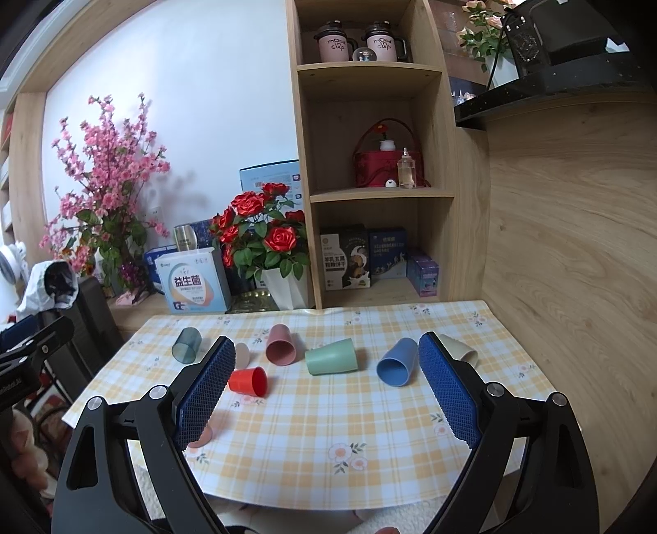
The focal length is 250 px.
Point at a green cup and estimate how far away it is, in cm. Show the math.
Location: (331, 358)
Endpoints: (306, 364), (355, 353)
Size in the image = √((355 - 306)² + (364 - 353)²) = 50 px
Actual size ≈ 10.4 cm
Depth = focal length × actual size / size in the image = 250 × 10.4 / 50 = 52.0 cm
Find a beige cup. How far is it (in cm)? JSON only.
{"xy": [459, 351], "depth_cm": 44.1}
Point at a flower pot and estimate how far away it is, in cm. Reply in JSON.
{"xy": [290, 293], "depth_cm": 75.8}
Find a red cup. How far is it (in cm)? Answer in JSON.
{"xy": [245, 380], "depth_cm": 44.8}
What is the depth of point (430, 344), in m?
0.099
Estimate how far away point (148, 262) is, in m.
1.030
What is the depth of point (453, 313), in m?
0.678
